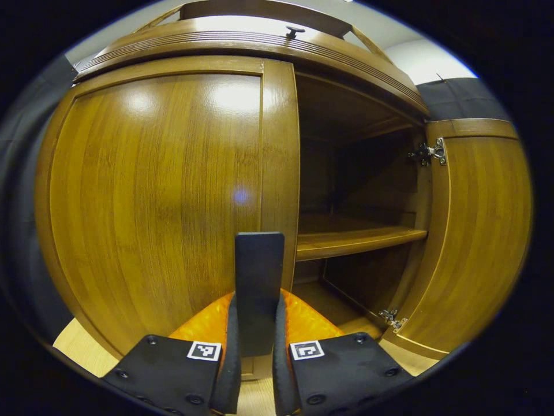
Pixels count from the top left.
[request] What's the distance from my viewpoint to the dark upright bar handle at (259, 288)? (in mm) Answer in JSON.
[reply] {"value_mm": 114}
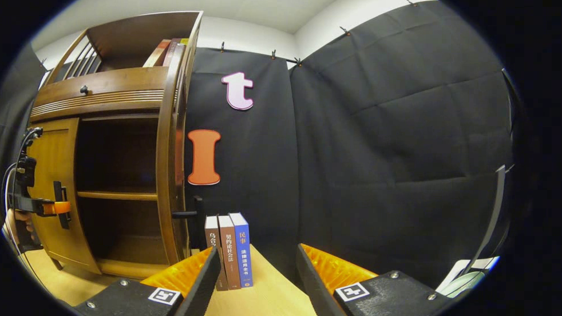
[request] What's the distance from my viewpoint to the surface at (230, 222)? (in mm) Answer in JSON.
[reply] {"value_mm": 491}
